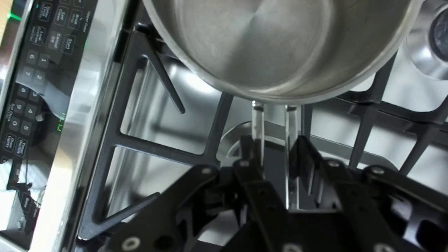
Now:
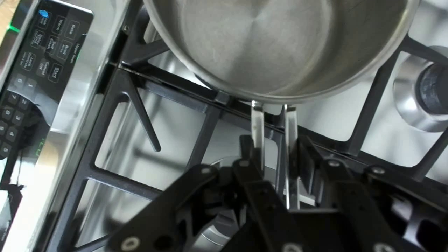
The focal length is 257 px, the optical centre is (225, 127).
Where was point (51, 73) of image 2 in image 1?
[64, 44]
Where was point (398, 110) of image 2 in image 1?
[412, 60]
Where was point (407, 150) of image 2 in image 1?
[424, 100]
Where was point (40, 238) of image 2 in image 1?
[71, 211]
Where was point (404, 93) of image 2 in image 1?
[417, 44]
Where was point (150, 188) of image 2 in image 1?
[178, 151]
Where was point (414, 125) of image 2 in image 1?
[429, 74]
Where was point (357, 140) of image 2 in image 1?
[379, 87]
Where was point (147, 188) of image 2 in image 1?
[175, 151]
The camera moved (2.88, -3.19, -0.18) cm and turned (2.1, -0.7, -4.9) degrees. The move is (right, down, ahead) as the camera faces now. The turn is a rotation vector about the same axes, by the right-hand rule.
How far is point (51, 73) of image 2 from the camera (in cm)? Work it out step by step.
Same point in image 1: (64, 44)
Lens distortion: small
Without the rotation = (64, 44) rotated by (-2.1, 0.7, 4.9) degrees = (77, 42)
Parallax in y = 42 − 73 = -31 px
Pixels from centre = 42 − 127 = -85 px
Depth = (focal length × move down − pixels from centre × move ahead) ÷ parallax = (257 × (-3.19) − (-85) × (-0.18)) ÷ (-31) = (-819.83 − 15.3) ÷ (-31) = -835.13 ÷ (-31) = 26.9 cm
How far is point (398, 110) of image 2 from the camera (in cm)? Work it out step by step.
Same point in image 1: (412, 60)
Lens distortion: small
Without the rotation = (412, 60) rotated by (-2.1, 0.7, 4.9) degrees = (420, 86)
Parallax in y = 86 − 110 = -24 px
Pixels from centre = 86 − 127 = -41 px
Depth = (focal length × move down − pixels from centre × move ahead) ÷ parallax = (257 × (-3.19) − (-41) × (-0.18)) ÷ (-24) = (-819.83 − 7.38) ÷ (-24) = -827.21 ÷ (-24) = 34.5 cm
